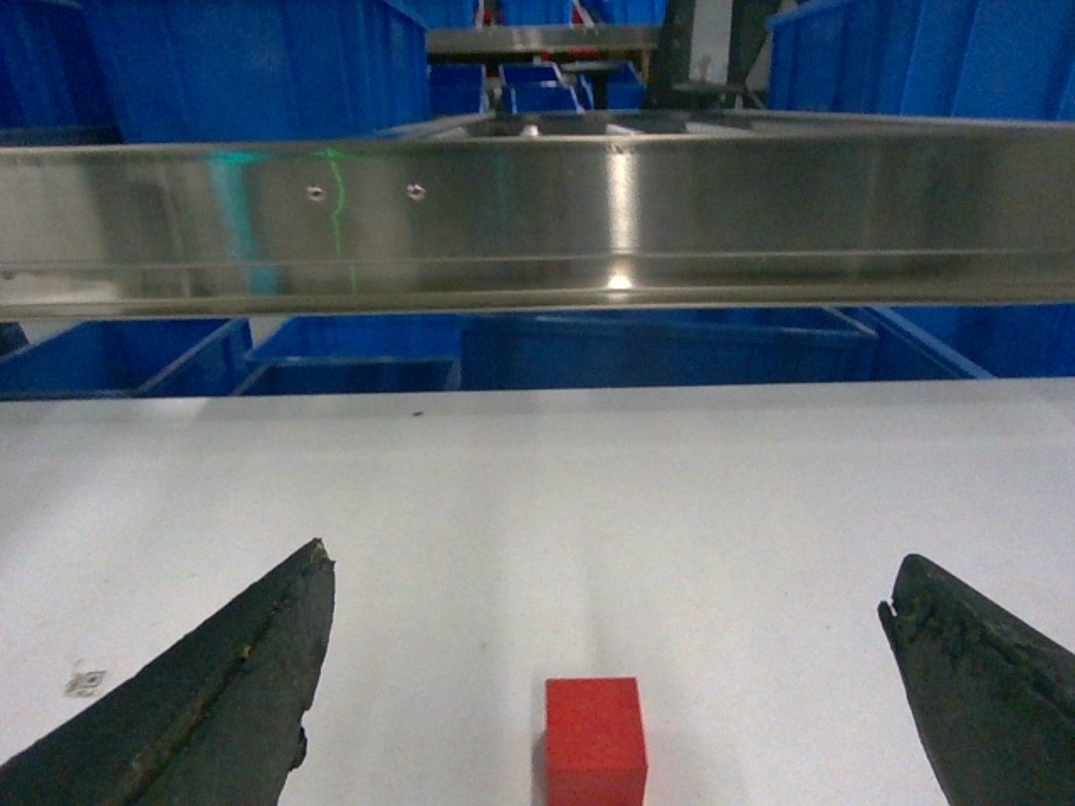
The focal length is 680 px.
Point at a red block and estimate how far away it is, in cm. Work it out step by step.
Pixel: (595, 741)
Opposite edges: (545, 741), (644, 741)
Size in the image = 644 - 545 = 99 px
Actual size: about 3.4 cm
Depth = focal length * actual size / size in the image = 680 * 3.4 / 99 = 23.4 cm
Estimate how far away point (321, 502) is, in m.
0.39
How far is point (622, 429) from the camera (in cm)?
44.9
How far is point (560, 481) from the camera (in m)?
0.40
